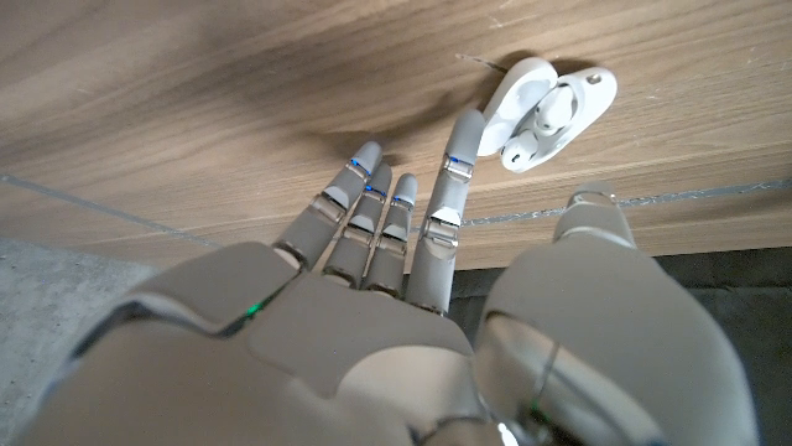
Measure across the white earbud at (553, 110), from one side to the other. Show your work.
Real size: about 1.7 cm
Edge pixels: (542, 99), (567, 124)
Apparent size = sqrt((567 - 542)^2 + (124 - 99)^2) = 35 px
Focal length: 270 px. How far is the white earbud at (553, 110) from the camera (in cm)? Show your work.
Distance = focal length * real size / apparent size = 270 * 1.7 / 35 = 13.1 cm
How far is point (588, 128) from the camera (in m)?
0.172
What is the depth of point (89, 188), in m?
0.242
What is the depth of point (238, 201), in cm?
26.6
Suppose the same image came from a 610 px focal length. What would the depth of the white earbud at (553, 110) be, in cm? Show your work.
Distance = focal length * real size / apparent size = 610 * 1.7 / 35 = 29.6 cm
